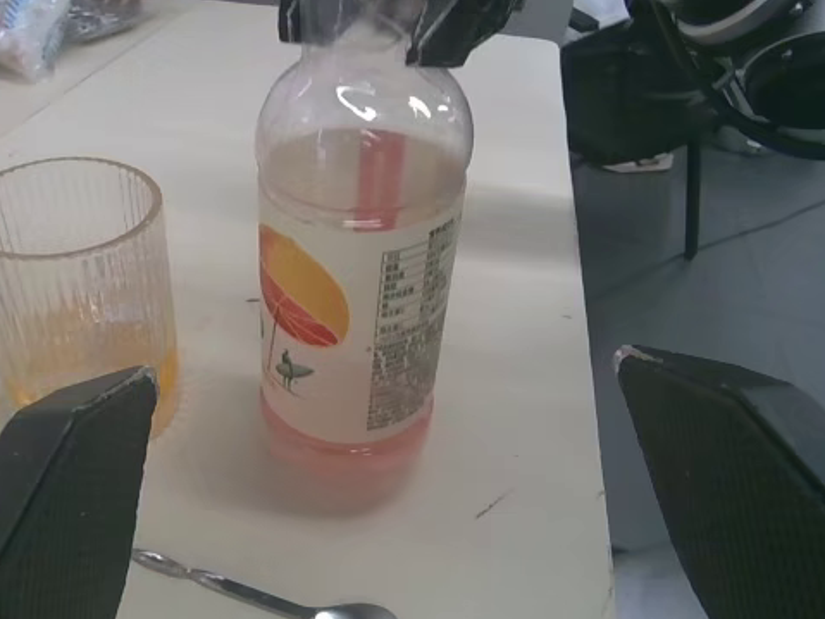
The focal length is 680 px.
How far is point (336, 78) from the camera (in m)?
0.174
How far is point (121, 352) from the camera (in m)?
0.236
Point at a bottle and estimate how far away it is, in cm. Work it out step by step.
Pixel: (365, 137)
Edge pixels: (260, 203), (460, 203)
Apparent size = 460 - 260 = 200 px
Actual size ≈ 5.6 cm
Depth = focal length * actual size / apparent size = 680 * 5.6 / 200 = 19.0 cm
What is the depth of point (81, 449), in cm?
7.2
